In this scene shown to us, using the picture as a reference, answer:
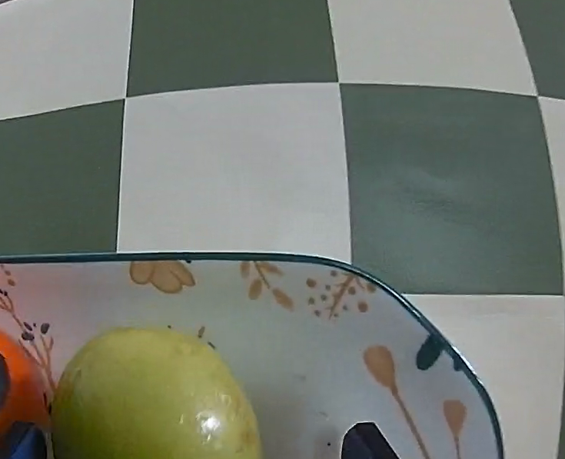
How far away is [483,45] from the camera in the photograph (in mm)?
168

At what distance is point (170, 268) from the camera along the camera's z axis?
0.130 m

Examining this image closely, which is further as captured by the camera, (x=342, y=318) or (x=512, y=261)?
(x=512, y=261)

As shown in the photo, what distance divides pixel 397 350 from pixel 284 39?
4.67 inches

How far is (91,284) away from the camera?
0.438 feet

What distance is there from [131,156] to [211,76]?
4.3cm

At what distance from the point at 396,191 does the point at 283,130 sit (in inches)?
1.72

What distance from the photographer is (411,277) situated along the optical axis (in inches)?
5.97

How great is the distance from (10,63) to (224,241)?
0.431 ft

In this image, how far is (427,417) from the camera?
0.409ft

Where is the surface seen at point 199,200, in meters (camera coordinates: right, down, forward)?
(-0.028, -0.010, 0.161)

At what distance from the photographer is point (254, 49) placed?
0.172 m

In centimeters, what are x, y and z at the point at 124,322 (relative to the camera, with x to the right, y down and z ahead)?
(-4.9, 2.8, 13.9)

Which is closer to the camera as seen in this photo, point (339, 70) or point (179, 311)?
point (179, 311)

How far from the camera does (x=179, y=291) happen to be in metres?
0.133

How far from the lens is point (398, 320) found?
0.123 metres

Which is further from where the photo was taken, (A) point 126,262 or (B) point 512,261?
(B) point 512,261

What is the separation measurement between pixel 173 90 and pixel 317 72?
54 mm

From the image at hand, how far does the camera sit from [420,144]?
0.527 ft

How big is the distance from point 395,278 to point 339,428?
0.051 m

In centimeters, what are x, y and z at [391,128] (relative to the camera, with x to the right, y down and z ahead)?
(3.9, -3.6, 16.3)
